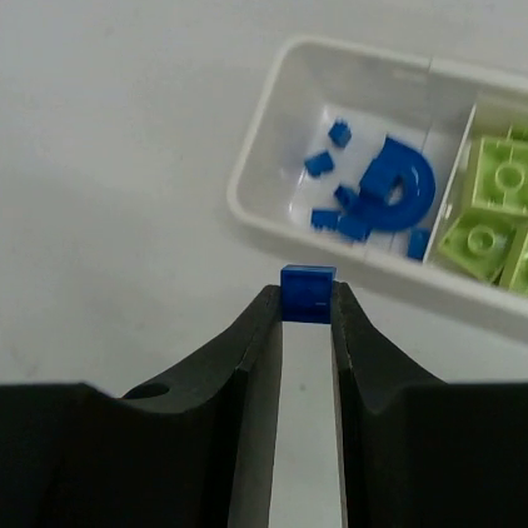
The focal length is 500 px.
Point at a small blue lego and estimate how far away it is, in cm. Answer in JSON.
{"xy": [307, 290], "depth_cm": 14.9}
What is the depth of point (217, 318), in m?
0.297
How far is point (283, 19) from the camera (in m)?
0.317
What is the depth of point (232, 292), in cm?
29.7
